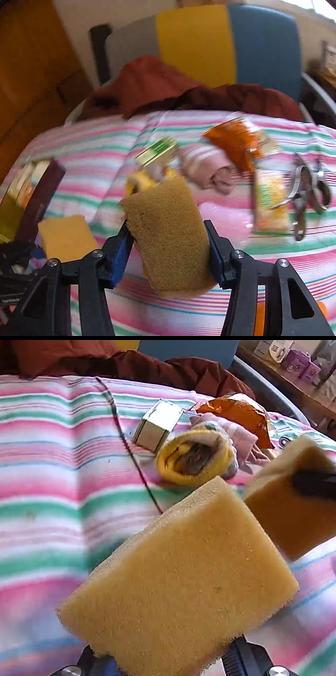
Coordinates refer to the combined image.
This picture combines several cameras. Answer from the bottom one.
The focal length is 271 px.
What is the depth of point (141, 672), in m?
0.10
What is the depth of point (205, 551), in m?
0.10
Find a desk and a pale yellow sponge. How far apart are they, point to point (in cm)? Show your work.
Desk: pixel (3, 488), depth: about 16.8 cm
Pale yellow sponge: pixel (180, 594), depth: about 9.7 cm
Offset in the image plane: about 14.2 cm
Depth offset = 16.8 - 9.7 = 7.1 cm
Total distance = sqrt(offset in the image plane^2 + depth offset^2) = sqrt(14.2^2 + 7.1^2) = 15.9 cm
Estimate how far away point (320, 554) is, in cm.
26.4
